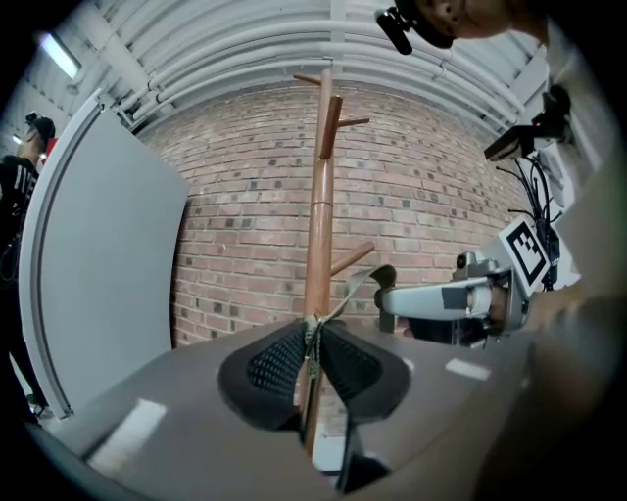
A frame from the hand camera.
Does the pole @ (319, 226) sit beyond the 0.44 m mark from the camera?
no
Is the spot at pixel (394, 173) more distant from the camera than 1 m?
no
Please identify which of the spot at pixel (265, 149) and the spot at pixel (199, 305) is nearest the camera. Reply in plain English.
The spot at pixel (199, 305) is closer.
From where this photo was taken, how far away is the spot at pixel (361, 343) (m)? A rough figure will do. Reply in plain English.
0.07 m or so.
